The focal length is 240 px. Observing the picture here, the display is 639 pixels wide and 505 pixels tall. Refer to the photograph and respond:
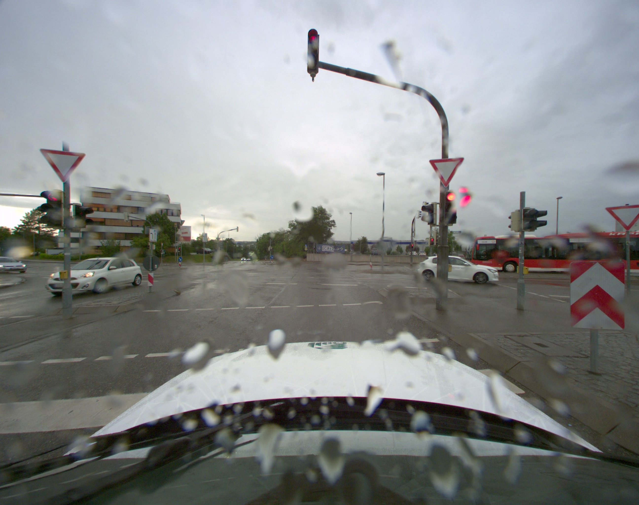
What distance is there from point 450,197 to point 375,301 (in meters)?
3.53

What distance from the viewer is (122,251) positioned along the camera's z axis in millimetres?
56851

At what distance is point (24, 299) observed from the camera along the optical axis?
893 cm

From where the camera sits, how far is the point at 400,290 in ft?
28.1

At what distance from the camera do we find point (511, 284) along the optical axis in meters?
3.09

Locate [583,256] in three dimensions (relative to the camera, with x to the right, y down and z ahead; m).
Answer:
(19.27, 0.41, 17.72)

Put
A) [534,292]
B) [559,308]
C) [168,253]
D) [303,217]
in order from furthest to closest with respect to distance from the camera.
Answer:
[168,253] → [303,217] → [559,308] → [534,292]

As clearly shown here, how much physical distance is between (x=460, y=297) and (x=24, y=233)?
120m

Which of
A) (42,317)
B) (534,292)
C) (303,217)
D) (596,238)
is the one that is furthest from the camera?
(303,217)

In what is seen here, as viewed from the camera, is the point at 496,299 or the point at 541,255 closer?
the point at 496,299

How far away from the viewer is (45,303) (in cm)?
815

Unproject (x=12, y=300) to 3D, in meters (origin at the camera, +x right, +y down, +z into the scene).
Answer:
(-11.35, 1.80, 8.73)

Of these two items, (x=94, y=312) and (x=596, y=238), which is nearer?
(x=94, y=312)

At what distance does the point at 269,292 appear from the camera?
31.0 feet

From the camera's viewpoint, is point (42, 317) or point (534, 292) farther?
point (42, 317)

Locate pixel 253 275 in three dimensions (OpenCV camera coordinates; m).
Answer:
(-5.20, 1.79, 17.54)

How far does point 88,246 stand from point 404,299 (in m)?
72.5

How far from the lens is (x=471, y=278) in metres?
12.6

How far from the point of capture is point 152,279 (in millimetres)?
8938

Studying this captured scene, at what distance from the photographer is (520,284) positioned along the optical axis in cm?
301

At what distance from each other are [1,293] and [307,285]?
13735 mm

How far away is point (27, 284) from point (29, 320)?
12.3 meters

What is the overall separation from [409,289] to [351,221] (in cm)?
3076
